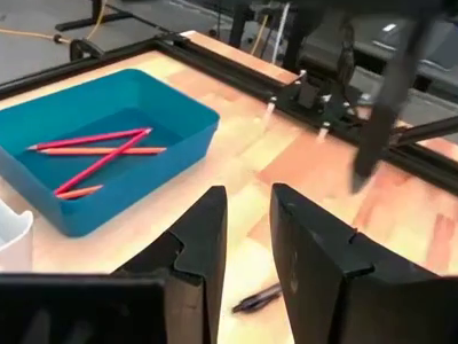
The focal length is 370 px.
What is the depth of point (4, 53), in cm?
249.0
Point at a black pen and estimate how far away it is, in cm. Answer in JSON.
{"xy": [258, 299], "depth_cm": 37.0}
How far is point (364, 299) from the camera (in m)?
0.054
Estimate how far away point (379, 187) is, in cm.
56.8
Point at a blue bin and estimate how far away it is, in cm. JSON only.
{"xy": [123, 102], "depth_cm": 60.4}
